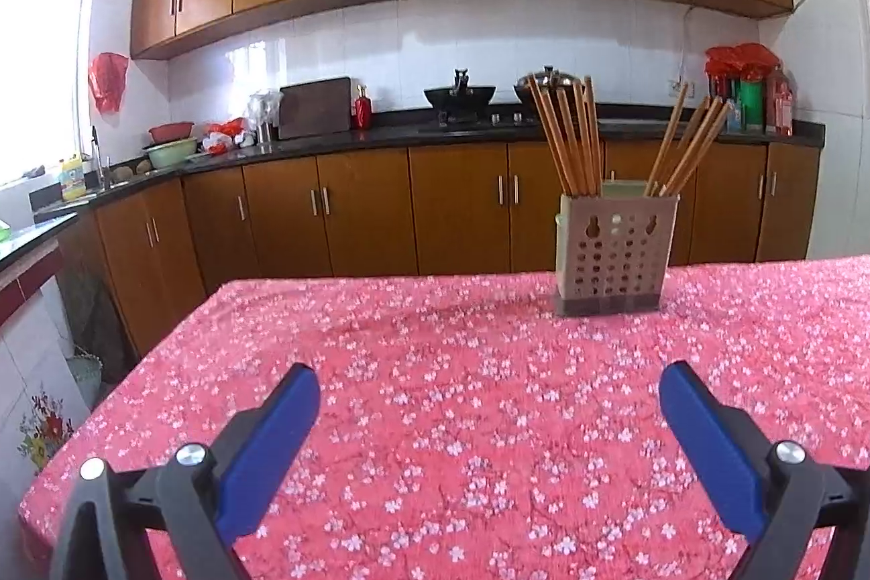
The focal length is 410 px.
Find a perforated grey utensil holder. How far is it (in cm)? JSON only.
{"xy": [614, 241], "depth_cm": 43.4}
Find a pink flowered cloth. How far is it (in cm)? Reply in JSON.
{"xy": [492, 498], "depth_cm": 23.7}
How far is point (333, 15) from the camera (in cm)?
181.2
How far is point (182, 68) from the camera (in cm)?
184.7
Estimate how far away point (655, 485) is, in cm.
23.4
